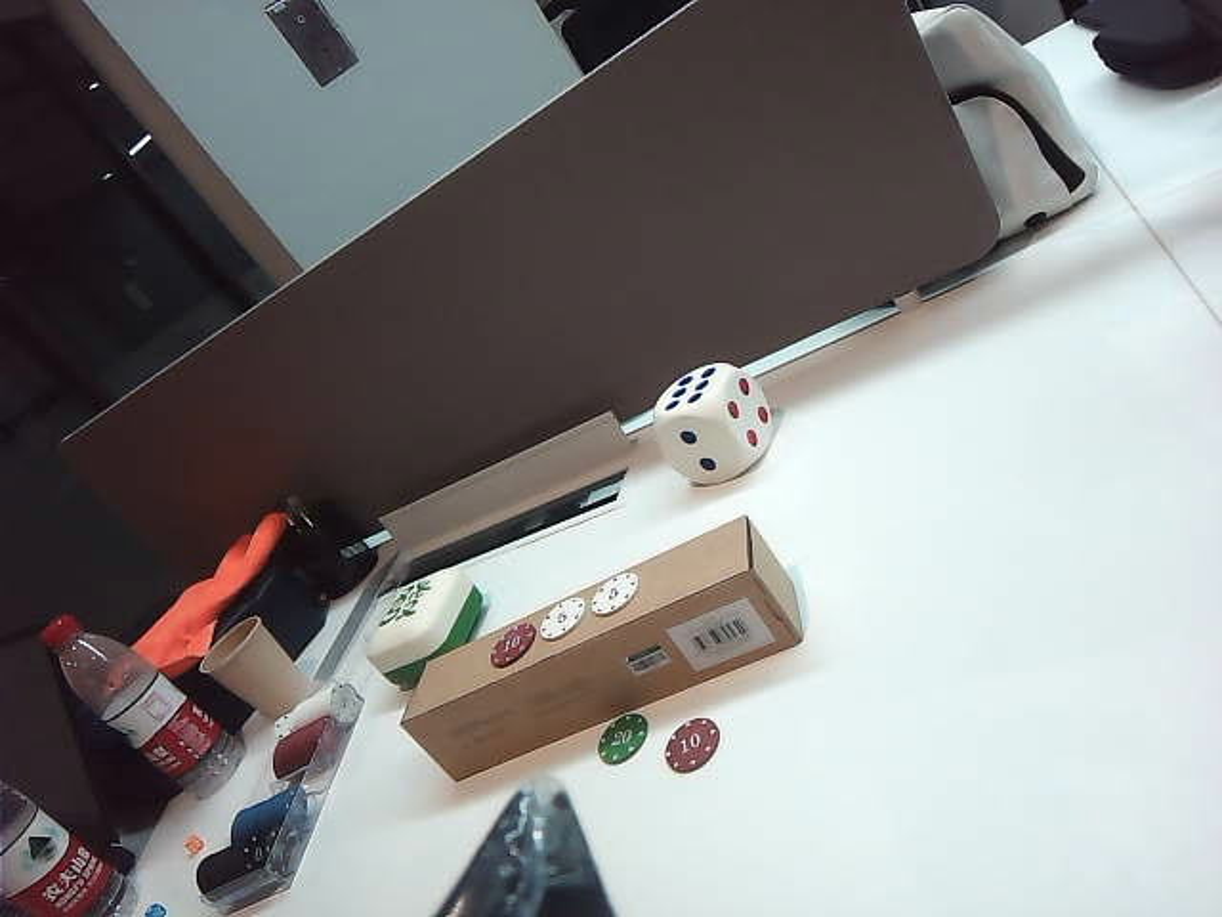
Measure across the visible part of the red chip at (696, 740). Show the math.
Real size ~ 3.6 cm
Opposite edges: (671, 767), (712, 725)
Size in the image = sqrt((712 - 671)**2 + (767 - 725)**2) = 59 px
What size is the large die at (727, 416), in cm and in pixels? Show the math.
Real size ~ 10.6 cm
Opposite edges: (660, 450), (765, 398)
Size in the image = sqrt((765 - 660)**2 + (450 - 398)**2) = 117 px
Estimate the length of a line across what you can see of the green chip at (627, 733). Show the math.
Real size ~ 3.9 cm
Opposite edges: (602, 759), (644, 717)
Size in the image = sqrt((644 - 602)**2 + (759 - 717)**2) = 59 px
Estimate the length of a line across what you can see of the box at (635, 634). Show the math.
Real size ~ 29.8 cm
Opposite edges: (406, 728), (786, 574)
Size in the image = sqrt((786 - 406)**2 + (728 - 574)**2) = 410 px
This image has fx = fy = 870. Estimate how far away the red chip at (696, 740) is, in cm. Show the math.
Depth = focal length * real size / size in the image = 870 * 3.6 / 59 = 53.1 cm
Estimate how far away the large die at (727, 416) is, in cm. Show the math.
Depth = focal length * real size / size in the image = 870 * 10.6 / 117 = 78.8 cm
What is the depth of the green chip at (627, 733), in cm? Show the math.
Depth = focal length * real size / size in the image = 870 * 3.9 / 59 = 57.5 cm
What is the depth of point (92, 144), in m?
2.978
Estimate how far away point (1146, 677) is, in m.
0.409
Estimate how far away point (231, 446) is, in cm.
111.0
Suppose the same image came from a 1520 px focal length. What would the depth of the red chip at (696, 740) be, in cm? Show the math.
Depth = focal length * real size / size in the image = 1520 * 3.6 / 59 = 92.7 cm
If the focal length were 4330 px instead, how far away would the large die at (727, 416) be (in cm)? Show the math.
Depth = focal length * real size / size in the image = 4330 * 10.6 / 117 = 392.3 cm
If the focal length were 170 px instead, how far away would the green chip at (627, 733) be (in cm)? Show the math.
Depth = focal length * real size / size in the image = 170 * 3.9 / 59 = 11.2 cm
